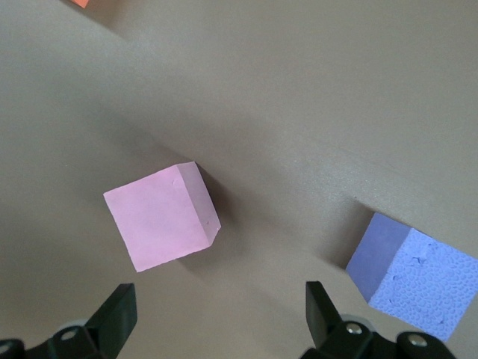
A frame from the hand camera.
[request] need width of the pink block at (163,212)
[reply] 7.5 centimetres
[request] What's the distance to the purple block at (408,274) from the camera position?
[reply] 19.3 centimetres
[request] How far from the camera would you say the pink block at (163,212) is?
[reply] 20.3 centimetres
